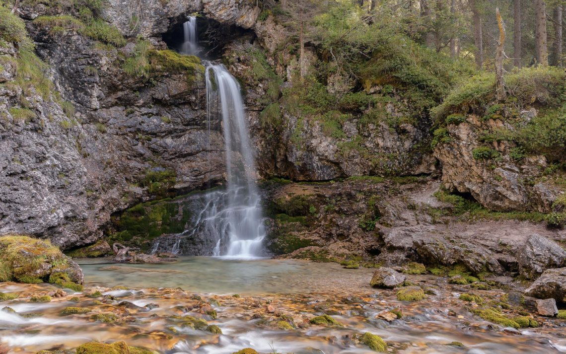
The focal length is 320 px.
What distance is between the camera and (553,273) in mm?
6805

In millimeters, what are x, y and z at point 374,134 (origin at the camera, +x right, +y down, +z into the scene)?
(4363, -2021, 15500)

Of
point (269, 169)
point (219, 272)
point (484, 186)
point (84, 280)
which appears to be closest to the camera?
point (84, 280)

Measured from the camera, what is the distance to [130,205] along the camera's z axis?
14.8 m

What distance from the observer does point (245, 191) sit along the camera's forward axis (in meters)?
16.7

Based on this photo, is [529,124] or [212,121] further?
[212,121]

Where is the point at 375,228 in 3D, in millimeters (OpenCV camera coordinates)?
(3628, 2014, 12750)

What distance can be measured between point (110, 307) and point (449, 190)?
12.5 metres

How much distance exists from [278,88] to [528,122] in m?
11.6

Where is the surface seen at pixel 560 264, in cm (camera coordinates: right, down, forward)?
(670, 212, 782)

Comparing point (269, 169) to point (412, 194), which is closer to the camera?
point (412, 194)

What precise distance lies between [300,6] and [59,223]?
15.4m

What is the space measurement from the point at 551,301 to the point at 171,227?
13.2m

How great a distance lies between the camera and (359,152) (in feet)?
50.4

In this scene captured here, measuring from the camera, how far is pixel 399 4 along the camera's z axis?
15812mm

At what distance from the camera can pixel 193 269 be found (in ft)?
34.3

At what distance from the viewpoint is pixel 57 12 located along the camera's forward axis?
49.5 ft

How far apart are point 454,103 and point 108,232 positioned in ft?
51.1

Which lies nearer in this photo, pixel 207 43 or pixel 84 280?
pixel 84 280

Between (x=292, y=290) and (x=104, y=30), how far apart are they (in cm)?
1553

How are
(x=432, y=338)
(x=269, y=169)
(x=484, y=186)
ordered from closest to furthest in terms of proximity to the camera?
(x=432, y=338) < (x=484, y=186) < (x=269, y=169)

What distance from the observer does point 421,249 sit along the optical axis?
10.4 metres

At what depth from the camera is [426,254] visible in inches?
405
